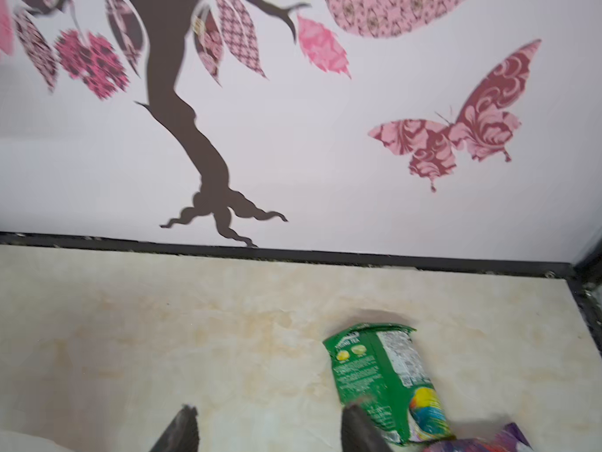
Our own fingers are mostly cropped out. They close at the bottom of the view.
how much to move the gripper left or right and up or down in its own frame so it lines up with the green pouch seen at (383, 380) Right 14.3 cm; down 21.2 cm.
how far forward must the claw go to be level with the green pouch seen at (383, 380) 20.6 cm.
